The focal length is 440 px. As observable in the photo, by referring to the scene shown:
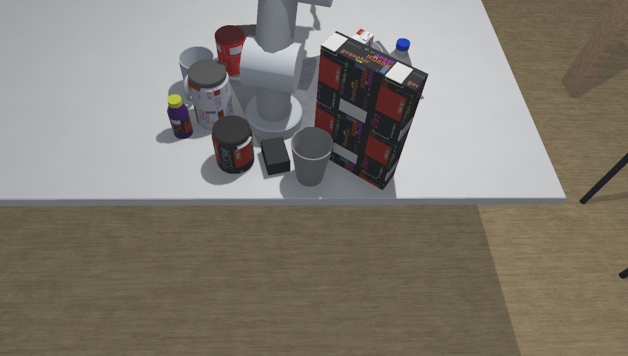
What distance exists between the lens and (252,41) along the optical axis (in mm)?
908

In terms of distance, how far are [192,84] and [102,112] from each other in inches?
11.00

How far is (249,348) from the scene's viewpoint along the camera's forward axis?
5.476 feet

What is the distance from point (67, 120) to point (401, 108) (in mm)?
789

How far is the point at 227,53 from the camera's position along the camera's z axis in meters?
1.102

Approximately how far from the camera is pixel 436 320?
176.9cm

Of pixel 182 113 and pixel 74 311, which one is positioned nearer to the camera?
pixel 182 113

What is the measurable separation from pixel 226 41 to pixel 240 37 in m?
0.036

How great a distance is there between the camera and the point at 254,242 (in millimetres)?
1922

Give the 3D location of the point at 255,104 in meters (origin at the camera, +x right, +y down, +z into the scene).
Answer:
(-0.142, -0.178, 1.066)

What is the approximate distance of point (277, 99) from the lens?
0.977 meters

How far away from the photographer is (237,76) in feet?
3.839

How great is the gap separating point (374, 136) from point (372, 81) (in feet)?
0.426

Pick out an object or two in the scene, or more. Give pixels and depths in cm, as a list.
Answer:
- jar (209, 91): 95.0 cm
- cup (311, 148): 97.3 cm
- box (275, 156): 97.3 cm

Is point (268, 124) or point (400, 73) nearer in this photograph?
point (400, 73)

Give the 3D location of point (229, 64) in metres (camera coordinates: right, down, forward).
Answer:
(-0.215, -0.289, 1.132)

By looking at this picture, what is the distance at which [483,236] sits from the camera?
6.565 feet

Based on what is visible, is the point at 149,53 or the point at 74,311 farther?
the point at 74,311
